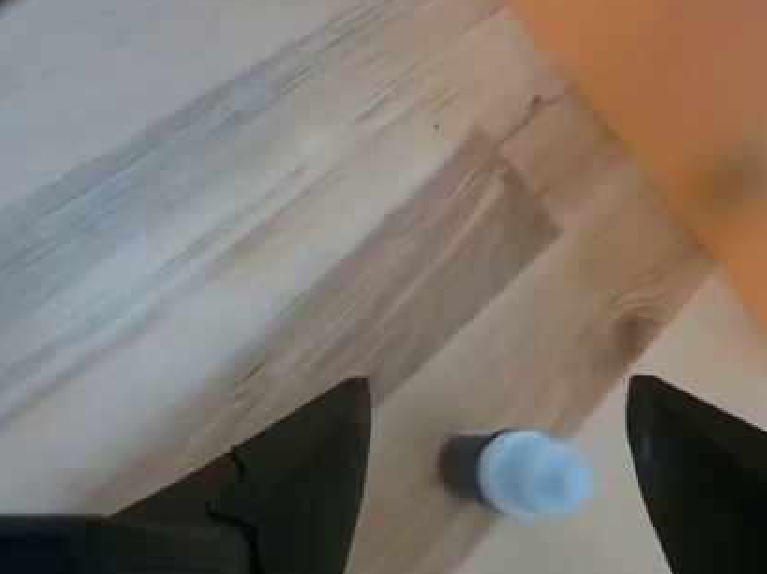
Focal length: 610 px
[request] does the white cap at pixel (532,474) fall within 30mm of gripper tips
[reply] Yes
